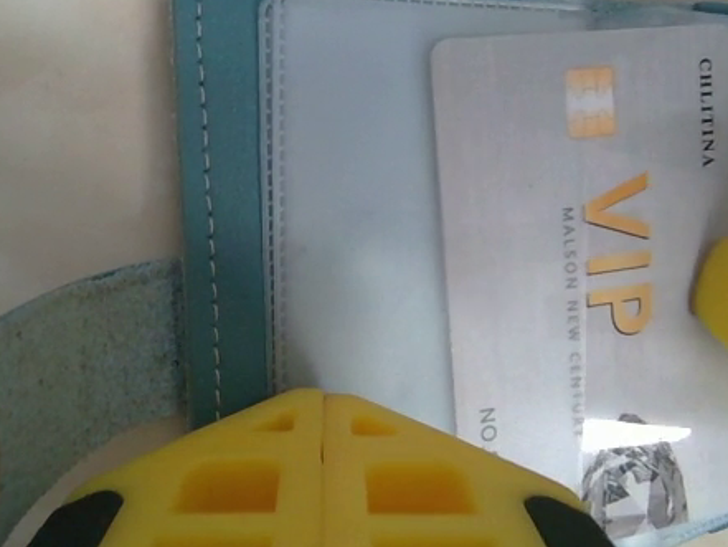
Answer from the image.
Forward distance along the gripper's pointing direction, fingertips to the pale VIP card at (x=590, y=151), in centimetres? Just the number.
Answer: 3.0
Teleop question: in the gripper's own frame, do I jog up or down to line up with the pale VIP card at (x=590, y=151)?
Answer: up
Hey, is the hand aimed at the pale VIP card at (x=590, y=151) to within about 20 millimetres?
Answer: No
